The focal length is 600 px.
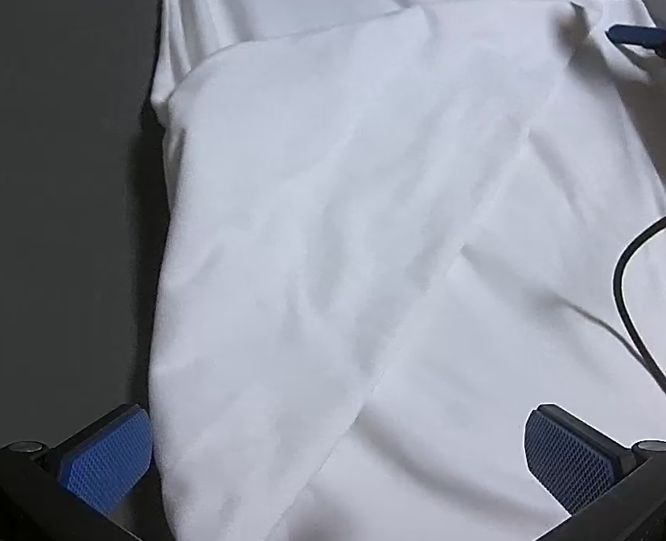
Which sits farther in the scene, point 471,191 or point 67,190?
point 471,191

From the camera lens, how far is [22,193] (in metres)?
0.229

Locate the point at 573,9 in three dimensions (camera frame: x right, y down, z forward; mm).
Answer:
(196, -212, 429)

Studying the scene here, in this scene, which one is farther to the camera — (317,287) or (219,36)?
(219,36)

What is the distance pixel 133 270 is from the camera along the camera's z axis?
22.5cm

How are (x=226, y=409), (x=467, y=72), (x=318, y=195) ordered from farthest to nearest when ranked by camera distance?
(x=467, y=72) > (x=318, y=195) > (x=226, y=409)

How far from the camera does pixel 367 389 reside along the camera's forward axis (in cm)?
22.4

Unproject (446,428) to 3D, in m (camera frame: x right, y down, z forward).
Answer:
(0.044, 0.061, 0.224)

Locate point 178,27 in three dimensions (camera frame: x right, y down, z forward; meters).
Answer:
(-0.083, -0.131, 0.298)

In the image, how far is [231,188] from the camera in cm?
25.3

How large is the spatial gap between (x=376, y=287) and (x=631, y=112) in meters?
0.258

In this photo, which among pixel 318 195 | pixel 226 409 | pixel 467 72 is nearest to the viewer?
pixel 226 409

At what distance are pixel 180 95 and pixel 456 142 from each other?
0.141 m

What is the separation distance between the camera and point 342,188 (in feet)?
0.877

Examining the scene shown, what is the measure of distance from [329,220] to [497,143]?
115 millimetres

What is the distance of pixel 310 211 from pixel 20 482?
190mm

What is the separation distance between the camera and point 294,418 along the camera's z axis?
211mm

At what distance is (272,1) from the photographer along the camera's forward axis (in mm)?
331

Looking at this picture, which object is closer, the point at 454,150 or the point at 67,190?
the point at 67,190

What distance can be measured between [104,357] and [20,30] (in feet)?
0.660

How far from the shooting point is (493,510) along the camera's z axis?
0.693ft

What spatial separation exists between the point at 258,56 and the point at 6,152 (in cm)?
13.5

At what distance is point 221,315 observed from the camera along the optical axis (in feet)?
0.734
